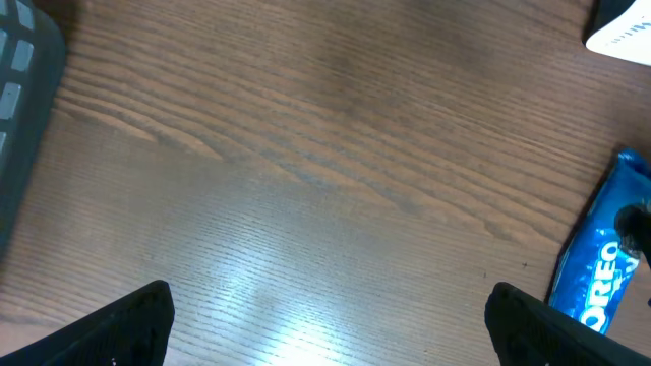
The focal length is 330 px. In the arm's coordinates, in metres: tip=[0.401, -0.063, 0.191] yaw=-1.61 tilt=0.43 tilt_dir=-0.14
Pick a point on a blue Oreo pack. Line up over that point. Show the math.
Blue Oreo pack: pixel (595, 272)
Where the gripper would land: (316, 214)
Offset right in the picture ≈ 0.244 m
Offset up in the picture ≈ -0.048 m
Picture right, in the arm's axes = (cos(yaw), sin(yaw)) = (cos(-1.61), sin(-1.61)) = (-0.039, -0.999)
Picture up, in the arm's axes = (-sin(yaw), cos(yaw)) = (0.999, -0.039)
Move = offset right × picture right + offset up × picture up = 0.244 × (-0.039, -0.999) + (-0.048) × (0.999, -0.039) = (-0.057, -0.242) m
Target = tip + move = (0.401, -0.063) + (-0.057, -0.242) = (0.344, -0.305) m
Distance to move = √((-0.057)² + (-0.242)²) = 0.249 m
Already lined up (within 0.02 m)? 0.249 ≥ 0.02, so no
